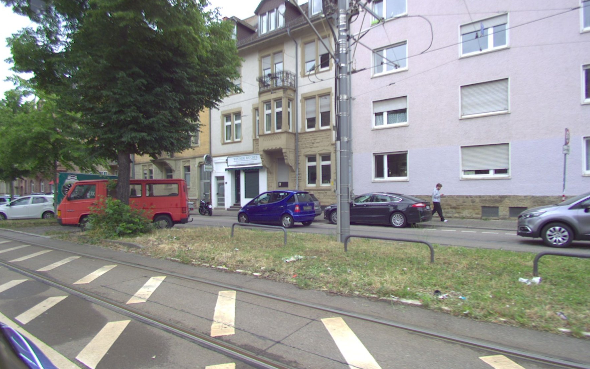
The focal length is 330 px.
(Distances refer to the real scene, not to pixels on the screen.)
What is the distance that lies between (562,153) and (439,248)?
10144 millimetres

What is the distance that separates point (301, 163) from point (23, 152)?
15322 mm

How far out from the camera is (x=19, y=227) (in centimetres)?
1554

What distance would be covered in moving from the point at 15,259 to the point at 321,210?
9767 millimetres

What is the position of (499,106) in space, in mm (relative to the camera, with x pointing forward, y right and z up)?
(15320, 9443, 3478)

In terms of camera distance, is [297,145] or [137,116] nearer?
[137,116]

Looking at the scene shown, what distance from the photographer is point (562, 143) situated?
45.6 ft

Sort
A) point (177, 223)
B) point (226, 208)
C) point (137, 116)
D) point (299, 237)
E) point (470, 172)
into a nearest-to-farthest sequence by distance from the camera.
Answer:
point (299, 237)
point (137, 116)
point (177, 223)
point (470, 172)
point (226, 208)

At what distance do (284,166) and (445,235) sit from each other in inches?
525

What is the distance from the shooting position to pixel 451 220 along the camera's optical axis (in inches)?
625

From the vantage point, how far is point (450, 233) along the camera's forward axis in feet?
37.5

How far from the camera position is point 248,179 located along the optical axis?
24.3 metres

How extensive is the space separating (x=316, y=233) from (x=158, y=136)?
6150 millimetres

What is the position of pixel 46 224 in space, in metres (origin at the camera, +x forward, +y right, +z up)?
(16.02, -12.02, -1.88)

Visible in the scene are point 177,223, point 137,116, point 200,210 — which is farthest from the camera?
point 200,210

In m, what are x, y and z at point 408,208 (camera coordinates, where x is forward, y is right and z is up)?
(13.27, 4.57, -0.94)

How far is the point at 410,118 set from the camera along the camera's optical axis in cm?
1755

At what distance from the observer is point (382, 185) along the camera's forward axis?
18.4m

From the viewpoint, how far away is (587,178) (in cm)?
1345

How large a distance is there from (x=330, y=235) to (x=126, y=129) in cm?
734

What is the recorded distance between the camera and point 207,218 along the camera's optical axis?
20751mm

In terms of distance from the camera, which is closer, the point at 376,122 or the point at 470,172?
the point at 470,172
